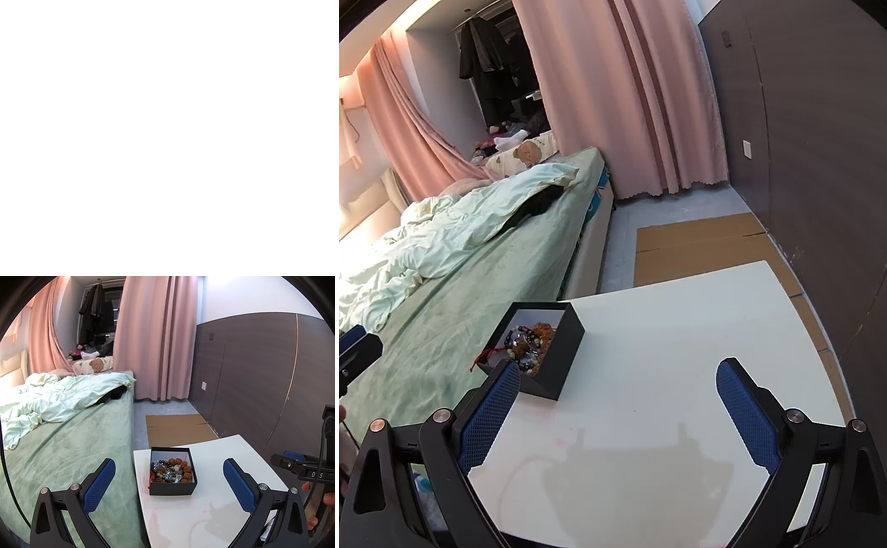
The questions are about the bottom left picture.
Looking at this photo, would you say the dark panelled wall at (261, 380) is nearer to the camera than the white table at (219, 512)? True or false?
False.
Quick one: depth of the spot at (239, 370)? I need it in inches. No need to be exact. Answer in a sentence.
The camera sees the spot at (239, 370) at a depth of 34 in.
Of the green cover at (62, 453) and the small black box at (171, 488), is the latter farther from the camera? True or false?
False.
Would you say the spot at (269, 412) sits under 17 in away from the camera? True or false?
False.
So how far is the white table at (219, 512) from the green cover at (62, 453)? I need it in inches. No need to be exact. Answer in a sentence.
The distance separating the white table at (219, 512) and the green cover at (62, 453) is roughly 20 in.
Which one is more distant from the lens: the spot at (92, 344) or the spot at (163, 440)? Answer in a sentence.
Out of the spot at (92, 344) and the spot at (163, 440), the one further from the camera is the spot at (92, 344).
